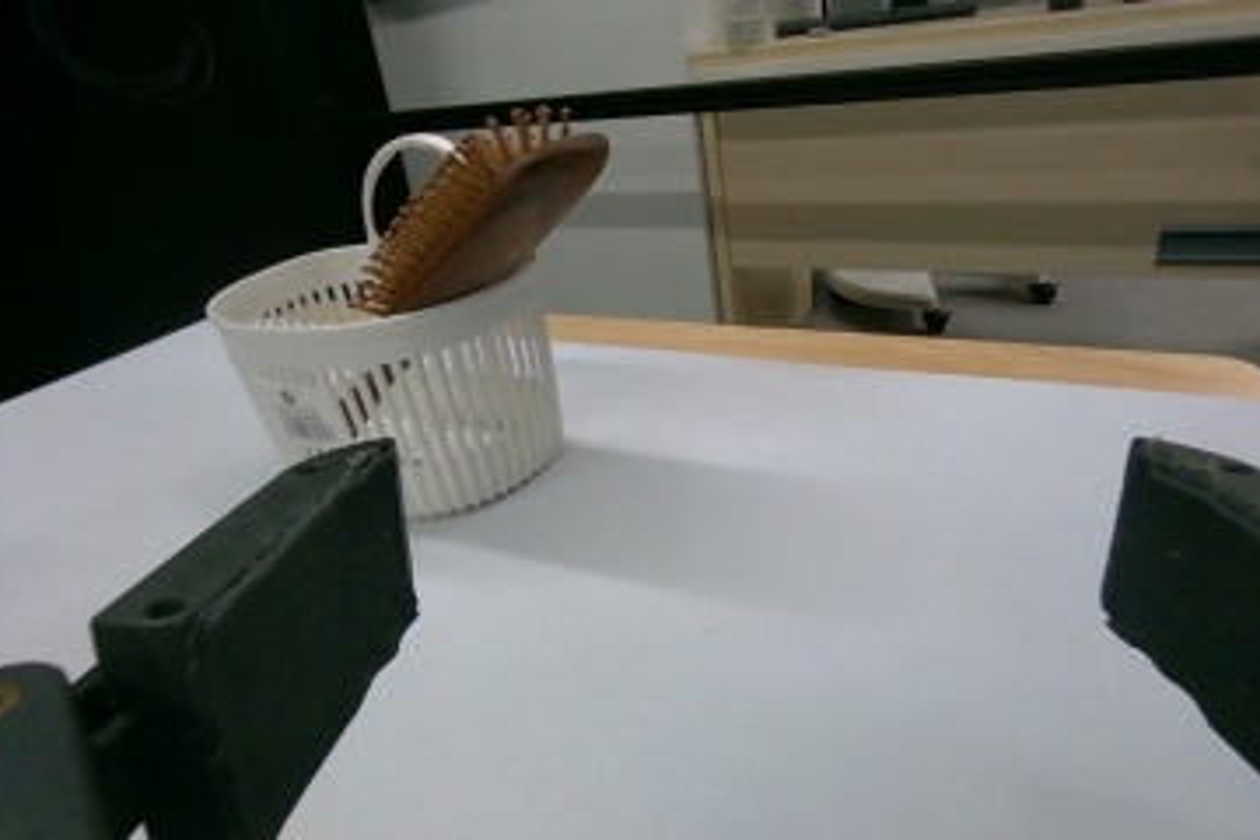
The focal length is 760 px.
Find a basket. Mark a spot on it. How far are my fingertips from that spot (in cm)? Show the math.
Where the fingertips would meet: at (747, 463), depth ≈ 11.2 cm
Basket: at (435, 376), depth ≈ 32.0 cm
Forward = object depth - fingertip depth = 32.0 - 11.2 = 20.8 cm
Right of the fingertips ≈ -11.5 cm
Down from the fingertips ≈ -2.5 cm
Distance = √(forward² + right² + down²) = √(20.8² + (-11.5)² + (-2.5)²) = 23.9 cm
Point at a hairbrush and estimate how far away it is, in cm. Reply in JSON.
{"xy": [512, 180], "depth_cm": 26.8}
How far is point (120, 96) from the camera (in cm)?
132.0
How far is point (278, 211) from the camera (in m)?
1.549
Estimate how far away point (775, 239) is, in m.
1.544
